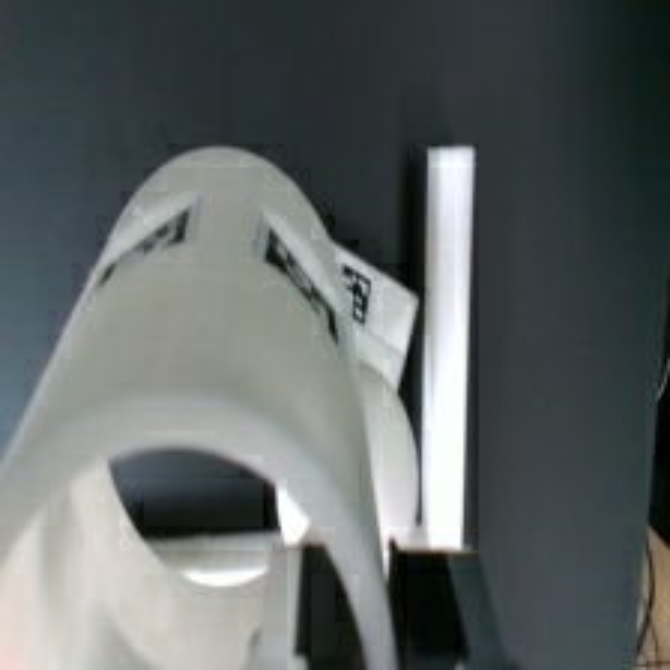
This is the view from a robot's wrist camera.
**Is the point at (49,282) nearer than 30 inches to the camera or not?**
yep

**Along the viewing direction, how far away is the point at (55,127) (inches)? Just the number.**
11.7

**Estimate depth: the point at (542,186). I need it in inches. Just the number.**
12.6

**What's the depth of the point at (411,300) in this frame (inches)? Just the number.**
12.5

**If you stretched a string from the point at (55,127) straight to the point at (498,100), how long would it be (inches)? Just the number.**
11.2

**What's the camera's distance to the point at (498,100) (inches)? Just the number.**
12.3

**How far away from the viewer does the point at (441,363) sit (inches)? Just the number.**
11.7

**does the point at (560,354) exceed 6 inches in distance from the camera**
yep

